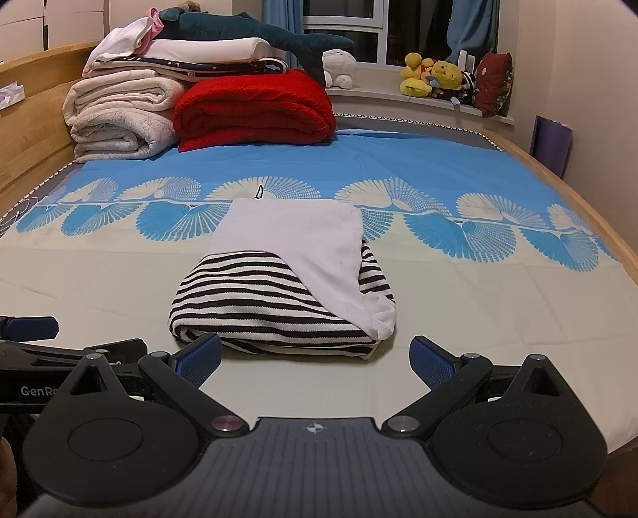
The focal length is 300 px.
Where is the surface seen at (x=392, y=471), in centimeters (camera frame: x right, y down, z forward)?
(1.3, 3.6, 4.2)

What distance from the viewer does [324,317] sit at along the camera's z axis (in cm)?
32.3

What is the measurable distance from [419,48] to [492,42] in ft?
1.926

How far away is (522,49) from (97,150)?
2.058 meters

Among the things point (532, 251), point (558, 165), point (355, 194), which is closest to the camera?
point (532, 251)

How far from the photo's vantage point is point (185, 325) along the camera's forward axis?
12.60 inches

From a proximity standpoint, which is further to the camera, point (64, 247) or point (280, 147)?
point (280, 147)

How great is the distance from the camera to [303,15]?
5.306ft

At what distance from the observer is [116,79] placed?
0.812 m

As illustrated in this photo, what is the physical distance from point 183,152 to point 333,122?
1.820 feet

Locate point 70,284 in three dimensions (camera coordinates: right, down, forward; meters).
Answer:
(-0.469, 0.038, 0.421)

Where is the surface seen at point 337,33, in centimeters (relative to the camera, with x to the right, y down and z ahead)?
(14.9, -171.2, 171.2)

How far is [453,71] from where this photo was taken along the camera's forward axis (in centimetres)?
118.3

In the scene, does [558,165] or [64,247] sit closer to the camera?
[64,247]

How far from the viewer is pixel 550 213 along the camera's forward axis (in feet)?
2.112

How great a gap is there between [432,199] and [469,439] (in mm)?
703

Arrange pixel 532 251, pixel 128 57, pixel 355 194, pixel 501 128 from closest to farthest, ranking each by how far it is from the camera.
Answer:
pixel 532 251, pixel 355 194, pixel 128 57, pixel 501 128

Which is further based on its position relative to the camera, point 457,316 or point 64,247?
point 64,247

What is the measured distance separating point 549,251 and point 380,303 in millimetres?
474

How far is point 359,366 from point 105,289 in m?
0.431

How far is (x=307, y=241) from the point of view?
405 mm

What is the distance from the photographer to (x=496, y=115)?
121.7 cm

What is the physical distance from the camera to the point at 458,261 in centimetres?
48.3
